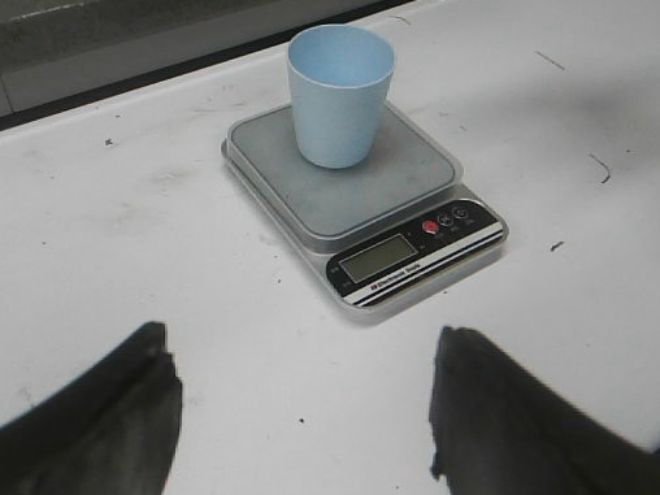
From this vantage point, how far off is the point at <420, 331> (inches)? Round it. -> Depth: 17 inches.
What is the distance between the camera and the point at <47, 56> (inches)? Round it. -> Around 20 inches.
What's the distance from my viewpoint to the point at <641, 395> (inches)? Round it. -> It's roughly 16 inches from the lens.
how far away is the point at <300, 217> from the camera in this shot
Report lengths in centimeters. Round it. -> Somewhere near 44 centimeters.
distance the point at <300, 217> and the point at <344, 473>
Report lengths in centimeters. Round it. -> Looks like 17 centimeters.
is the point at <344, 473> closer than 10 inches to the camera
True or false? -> False
